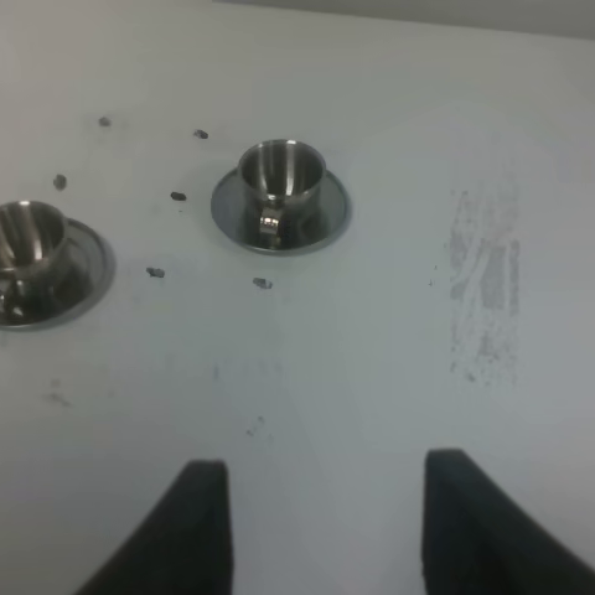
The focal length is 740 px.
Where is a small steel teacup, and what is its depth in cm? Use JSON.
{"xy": [282, 172], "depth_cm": 51.1}
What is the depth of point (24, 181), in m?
0.542
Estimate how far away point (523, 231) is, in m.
0.513
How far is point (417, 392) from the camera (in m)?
0.428
